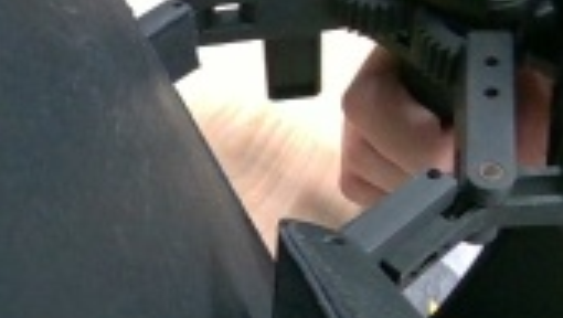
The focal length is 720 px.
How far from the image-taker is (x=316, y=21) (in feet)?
0.699

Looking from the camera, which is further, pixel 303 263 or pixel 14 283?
pixel 303 263

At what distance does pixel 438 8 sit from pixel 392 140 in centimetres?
4.5

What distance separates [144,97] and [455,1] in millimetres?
87

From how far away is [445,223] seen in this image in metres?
0.166

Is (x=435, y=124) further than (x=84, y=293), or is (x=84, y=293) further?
(x=435, y=124)

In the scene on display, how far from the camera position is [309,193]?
317 millimetres

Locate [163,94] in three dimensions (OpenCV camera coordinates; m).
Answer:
(-0.027, -0.015, 0.166)

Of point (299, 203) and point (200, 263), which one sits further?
point (299, 203)

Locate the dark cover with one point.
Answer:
[44,170]

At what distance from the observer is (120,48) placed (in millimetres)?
144

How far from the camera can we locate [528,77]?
20.7cm

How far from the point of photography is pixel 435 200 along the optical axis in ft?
0.550

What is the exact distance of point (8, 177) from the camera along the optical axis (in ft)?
0.190

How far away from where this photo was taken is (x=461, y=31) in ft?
0.631

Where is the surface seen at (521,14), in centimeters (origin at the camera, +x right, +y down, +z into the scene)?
(5.4, -3.3, 18.8)

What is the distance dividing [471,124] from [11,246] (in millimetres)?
136

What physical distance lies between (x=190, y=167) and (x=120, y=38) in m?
0.031
